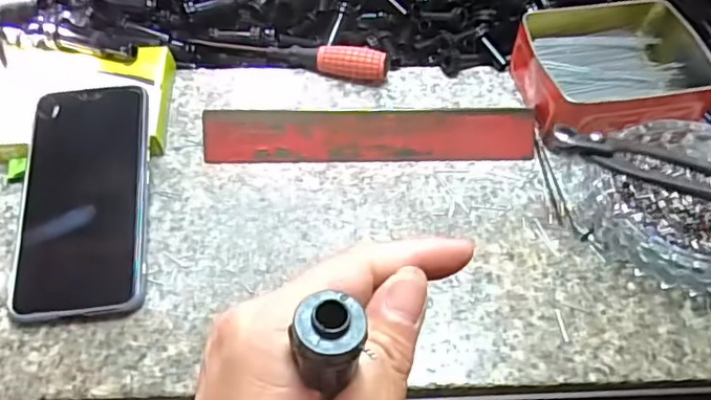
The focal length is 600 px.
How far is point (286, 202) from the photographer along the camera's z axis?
402 millimetres

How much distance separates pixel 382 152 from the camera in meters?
0.424

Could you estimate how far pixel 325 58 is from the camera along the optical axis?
0.463m

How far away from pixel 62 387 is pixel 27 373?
0.022 meters

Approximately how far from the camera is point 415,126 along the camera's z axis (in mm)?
420

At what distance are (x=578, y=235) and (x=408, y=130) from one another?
0.133m

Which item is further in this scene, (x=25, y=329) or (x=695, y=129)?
(x=695, y=129)

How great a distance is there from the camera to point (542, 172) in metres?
0.422

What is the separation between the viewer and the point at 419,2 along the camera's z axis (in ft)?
1.682

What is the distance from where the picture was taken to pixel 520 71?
46.4 centimetres

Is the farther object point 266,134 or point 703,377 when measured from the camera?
point 266,134

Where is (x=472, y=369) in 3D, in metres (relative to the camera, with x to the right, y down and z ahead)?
(0.066, 0.095, 0.338)

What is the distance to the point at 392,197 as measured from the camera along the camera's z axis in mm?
406

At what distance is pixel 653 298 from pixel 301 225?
224 millimetres

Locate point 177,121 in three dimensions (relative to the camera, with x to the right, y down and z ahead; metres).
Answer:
(-0.131, -0.058, 0.442)

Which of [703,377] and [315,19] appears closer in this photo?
[703,377]

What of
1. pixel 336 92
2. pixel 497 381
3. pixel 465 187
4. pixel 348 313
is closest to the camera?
pixel 348 313

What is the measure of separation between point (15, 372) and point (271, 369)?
24.4 cm

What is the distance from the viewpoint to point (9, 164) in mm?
413

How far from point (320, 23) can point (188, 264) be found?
240 mm

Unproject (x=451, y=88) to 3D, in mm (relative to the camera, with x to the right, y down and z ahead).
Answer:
(75, -88, 472)

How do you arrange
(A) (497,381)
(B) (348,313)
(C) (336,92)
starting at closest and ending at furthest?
1. (B) (348,313)
2. (A) (497,381)
3. (C) (336,92)

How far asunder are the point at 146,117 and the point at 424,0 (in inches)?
10.00
